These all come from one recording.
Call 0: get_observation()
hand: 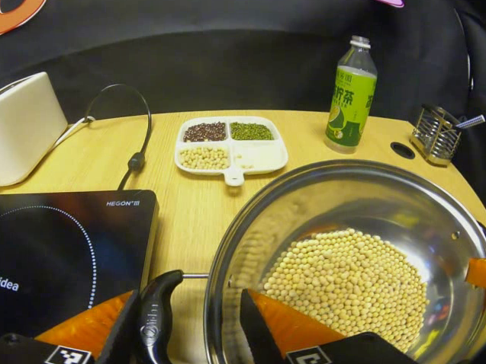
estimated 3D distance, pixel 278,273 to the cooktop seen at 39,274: 7.6 in
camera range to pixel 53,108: 13.8 in
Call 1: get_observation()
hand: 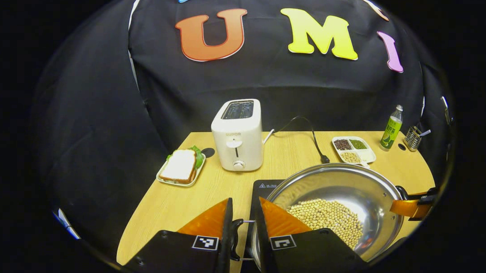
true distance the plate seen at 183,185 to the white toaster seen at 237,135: 8.0 in
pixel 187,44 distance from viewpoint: 17.7 in
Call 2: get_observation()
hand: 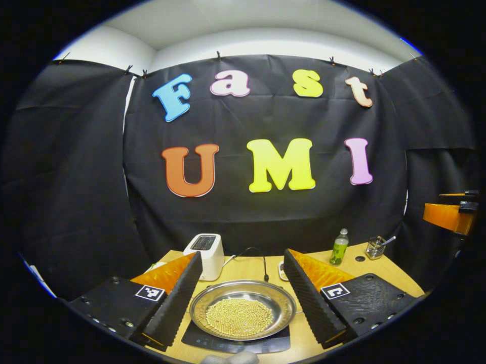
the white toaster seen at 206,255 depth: 20.1 in
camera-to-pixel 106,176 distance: 25.6 in
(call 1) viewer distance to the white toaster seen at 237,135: 12.6 in
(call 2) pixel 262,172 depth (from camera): 31.3 in
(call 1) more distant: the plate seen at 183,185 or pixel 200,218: The plate seen at 183,185
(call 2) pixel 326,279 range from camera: 3.1 in
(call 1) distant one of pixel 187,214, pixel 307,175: Pixel 187,214
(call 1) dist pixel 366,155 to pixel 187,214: 22.5 in
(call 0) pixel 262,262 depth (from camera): 7.1 in
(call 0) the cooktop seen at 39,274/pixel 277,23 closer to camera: The cooktop seen at 39,274
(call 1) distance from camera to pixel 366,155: 13.8 in
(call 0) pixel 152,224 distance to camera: 7.5 in
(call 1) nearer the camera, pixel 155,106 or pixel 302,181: Pixel 302,181
